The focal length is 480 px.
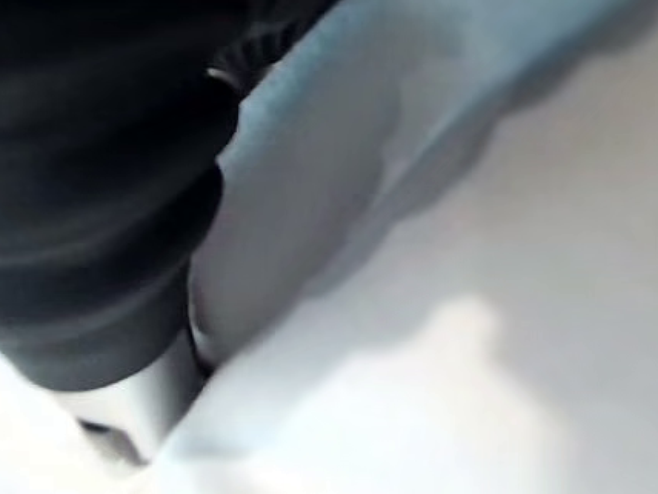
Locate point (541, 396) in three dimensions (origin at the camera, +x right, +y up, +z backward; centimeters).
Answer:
(4.3, -3.1, -10.9)

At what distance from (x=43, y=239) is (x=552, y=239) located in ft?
0.331

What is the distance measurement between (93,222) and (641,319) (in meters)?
0.105

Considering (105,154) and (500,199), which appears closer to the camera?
(105,154)

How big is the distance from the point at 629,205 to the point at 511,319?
0.033 m

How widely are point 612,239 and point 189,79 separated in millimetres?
92

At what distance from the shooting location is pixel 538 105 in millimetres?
120

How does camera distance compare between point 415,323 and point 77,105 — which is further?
point 415,323

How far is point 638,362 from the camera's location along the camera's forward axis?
0.105 m

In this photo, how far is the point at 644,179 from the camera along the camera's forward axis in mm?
111

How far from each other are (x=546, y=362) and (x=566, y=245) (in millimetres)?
25

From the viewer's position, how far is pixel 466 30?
0.118 meters

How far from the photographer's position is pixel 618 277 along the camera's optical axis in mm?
110

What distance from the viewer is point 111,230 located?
72 millimetres

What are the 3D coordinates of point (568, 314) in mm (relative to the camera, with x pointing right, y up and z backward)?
(49, -14, -111)

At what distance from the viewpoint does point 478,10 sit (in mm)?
117

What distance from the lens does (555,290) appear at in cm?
11.2

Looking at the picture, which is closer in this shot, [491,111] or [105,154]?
[105,154]

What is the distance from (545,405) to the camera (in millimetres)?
108

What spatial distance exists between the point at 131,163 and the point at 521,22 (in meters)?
0.096

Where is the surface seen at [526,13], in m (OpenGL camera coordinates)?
(0.043, 0.052, -0.117)
